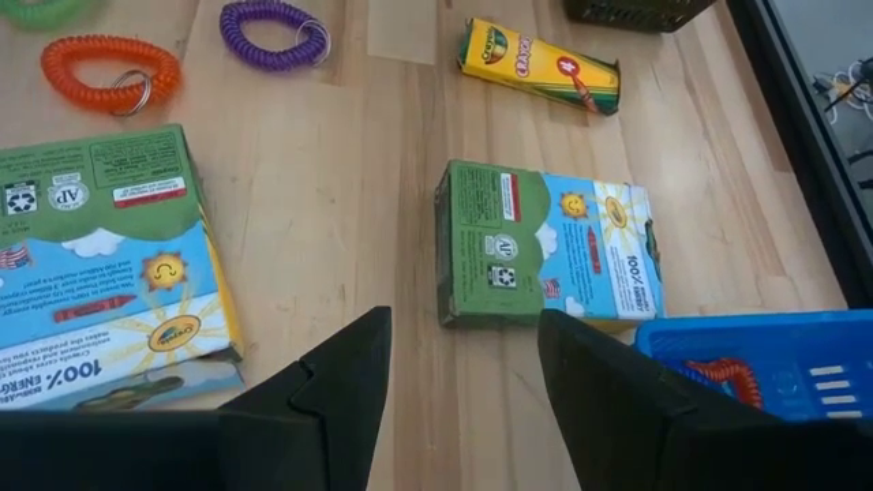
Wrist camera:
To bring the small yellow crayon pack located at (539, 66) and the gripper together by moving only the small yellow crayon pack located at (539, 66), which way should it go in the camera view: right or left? Left
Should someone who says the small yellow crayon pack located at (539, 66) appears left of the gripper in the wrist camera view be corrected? Yes
